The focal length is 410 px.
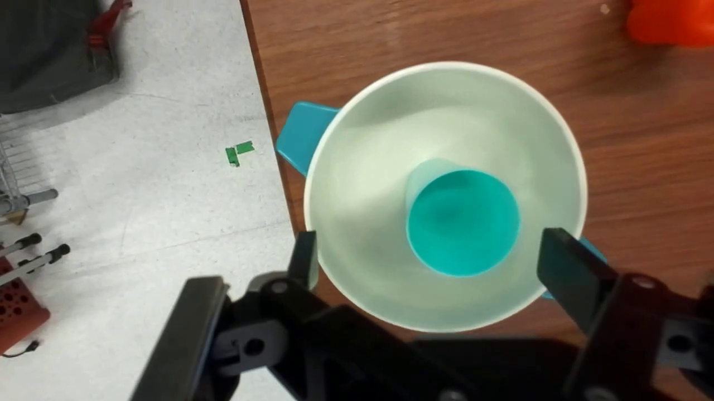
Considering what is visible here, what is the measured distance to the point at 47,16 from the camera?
85.4cm

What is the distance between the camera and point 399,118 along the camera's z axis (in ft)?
0.76

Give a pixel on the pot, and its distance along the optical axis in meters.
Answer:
[362,184], 0.241 meters

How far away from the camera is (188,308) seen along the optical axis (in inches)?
4.06

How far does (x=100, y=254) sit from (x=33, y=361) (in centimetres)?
41.8

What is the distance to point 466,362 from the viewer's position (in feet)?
0.29

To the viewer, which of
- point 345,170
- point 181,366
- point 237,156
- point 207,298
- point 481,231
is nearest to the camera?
point 181,366

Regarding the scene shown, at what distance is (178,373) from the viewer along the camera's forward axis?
0.271ft

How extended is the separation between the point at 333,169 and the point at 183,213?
3.077ft

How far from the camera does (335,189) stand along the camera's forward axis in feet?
0.74

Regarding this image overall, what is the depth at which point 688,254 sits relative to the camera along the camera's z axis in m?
0.24

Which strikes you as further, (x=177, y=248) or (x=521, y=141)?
(x=177, y=248)

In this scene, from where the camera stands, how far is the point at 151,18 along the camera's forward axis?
0.95 m

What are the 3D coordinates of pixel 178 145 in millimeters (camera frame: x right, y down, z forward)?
(-440, -138, 1013)

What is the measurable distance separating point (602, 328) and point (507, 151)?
0.15 m

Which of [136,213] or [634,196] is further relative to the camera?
[136,213]

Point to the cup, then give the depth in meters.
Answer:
[462,223], 0.183 meters

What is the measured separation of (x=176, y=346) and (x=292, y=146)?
0.12 m

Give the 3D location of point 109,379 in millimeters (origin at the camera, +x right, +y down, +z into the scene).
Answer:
(-707, 514, 1173)
